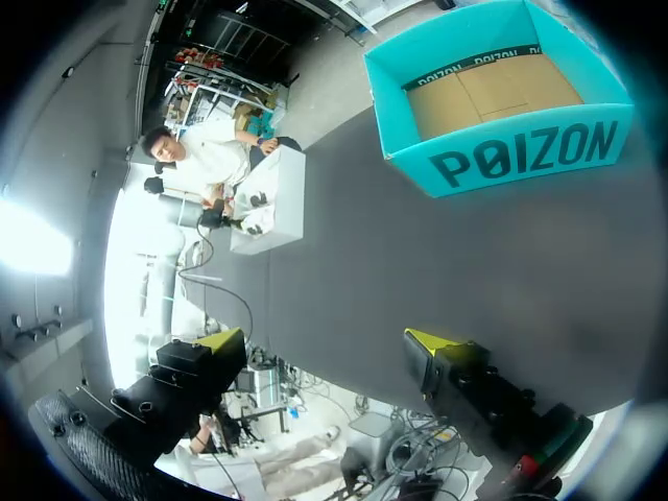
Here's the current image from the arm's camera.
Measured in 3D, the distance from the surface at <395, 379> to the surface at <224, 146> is 1.53 m.
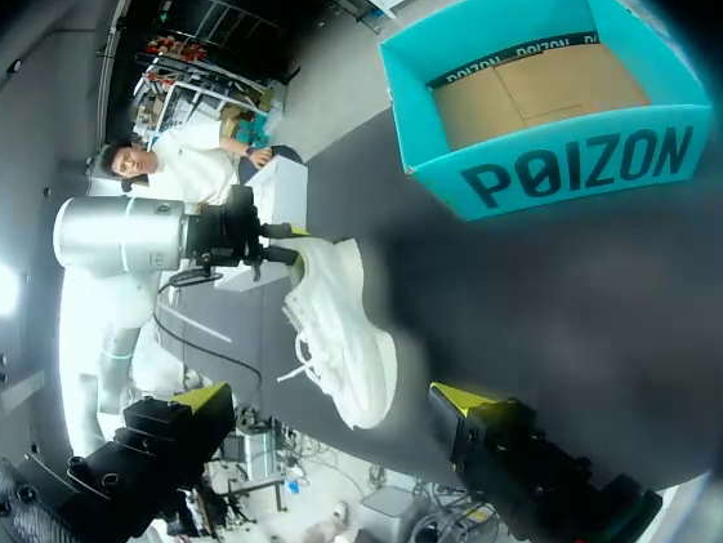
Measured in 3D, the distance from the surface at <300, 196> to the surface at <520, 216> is 0.51 m.
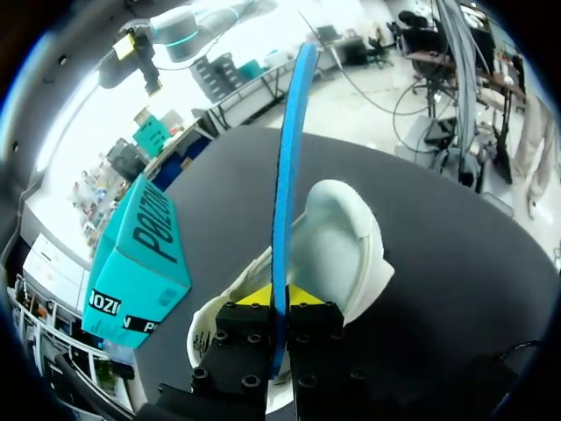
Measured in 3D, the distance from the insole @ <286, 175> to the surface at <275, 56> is 3.31 m.
